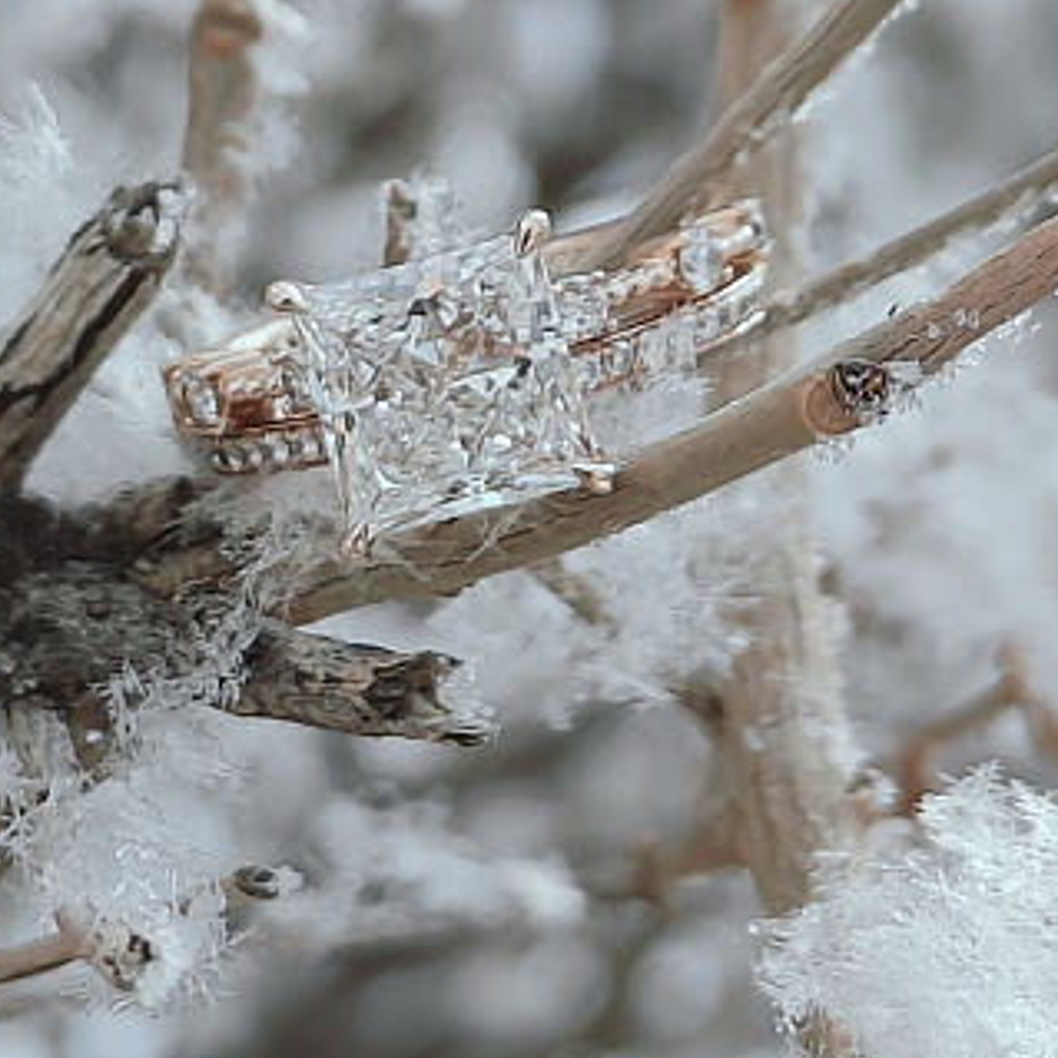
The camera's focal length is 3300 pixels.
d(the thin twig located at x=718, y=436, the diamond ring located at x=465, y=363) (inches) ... 0.4
